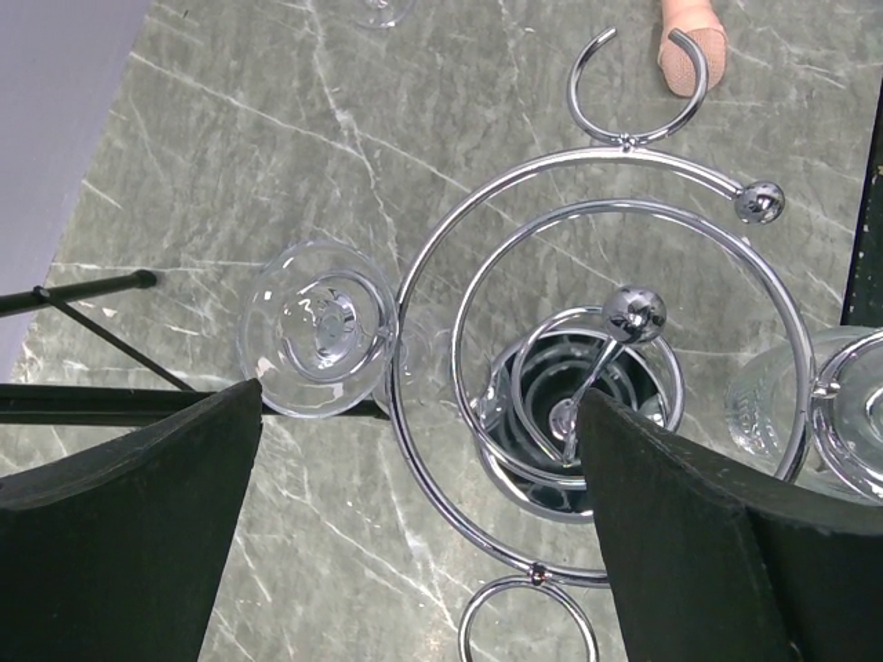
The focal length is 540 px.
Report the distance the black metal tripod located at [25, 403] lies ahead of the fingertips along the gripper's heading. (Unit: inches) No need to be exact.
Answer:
2 in.
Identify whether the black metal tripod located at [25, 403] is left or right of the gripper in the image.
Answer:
Left.
